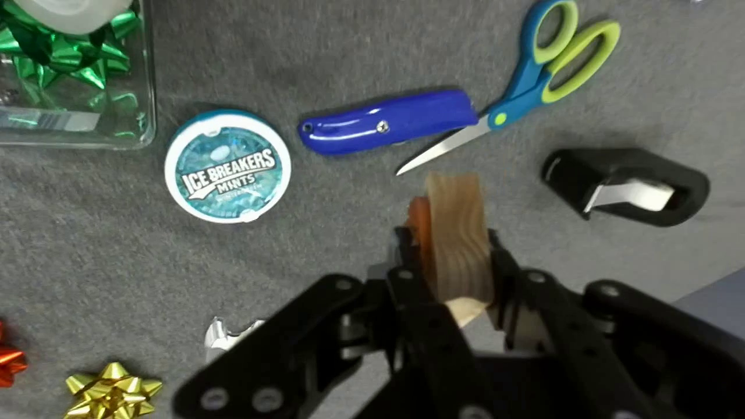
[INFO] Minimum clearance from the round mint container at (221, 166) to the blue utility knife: 13 mm
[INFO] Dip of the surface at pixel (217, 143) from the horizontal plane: 1°
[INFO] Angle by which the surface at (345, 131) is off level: 19°
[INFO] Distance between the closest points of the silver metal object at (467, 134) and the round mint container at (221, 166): 92 mm
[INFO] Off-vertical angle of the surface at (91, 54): 46°
